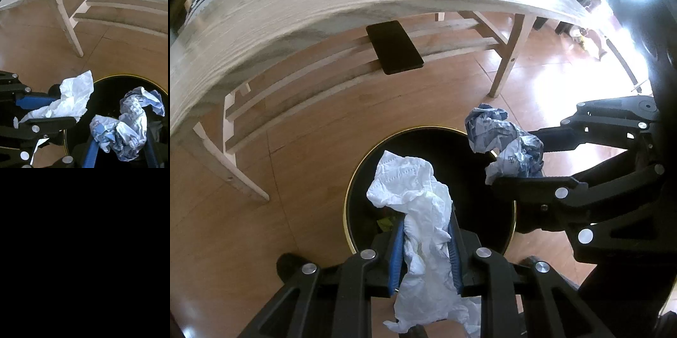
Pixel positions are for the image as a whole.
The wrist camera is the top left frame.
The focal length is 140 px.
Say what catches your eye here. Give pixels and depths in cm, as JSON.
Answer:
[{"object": "wrapper", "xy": [127, 127], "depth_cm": 9.3}]

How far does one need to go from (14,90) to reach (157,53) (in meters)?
0.538

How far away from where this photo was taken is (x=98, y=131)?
99 mm

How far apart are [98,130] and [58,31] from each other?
854 mm

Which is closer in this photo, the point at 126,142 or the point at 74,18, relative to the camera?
the point at 126,142

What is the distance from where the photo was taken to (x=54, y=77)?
2.351 ft

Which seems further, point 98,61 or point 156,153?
point 98,61

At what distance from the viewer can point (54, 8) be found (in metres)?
0.379

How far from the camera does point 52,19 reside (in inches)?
36.95

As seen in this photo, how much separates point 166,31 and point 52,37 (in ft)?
2.334

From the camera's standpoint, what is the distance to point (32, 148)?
105mm

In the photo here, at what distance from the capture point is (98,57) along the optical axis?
63.5cm

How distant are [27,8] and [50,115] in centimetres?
158.9

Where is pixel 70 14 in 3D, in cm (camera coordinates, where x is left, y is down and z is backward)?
(6.1, -24.9, -47.2)

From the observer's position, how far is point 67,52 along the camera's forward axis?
29.01 inches

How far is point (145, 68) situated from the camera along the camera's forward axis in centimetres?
51.6

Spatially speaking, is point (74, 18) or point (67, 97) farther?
point (74, 18)

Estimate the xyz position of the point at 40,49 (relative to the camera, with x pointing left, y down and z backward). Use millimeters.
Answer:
(285, -218, -865)
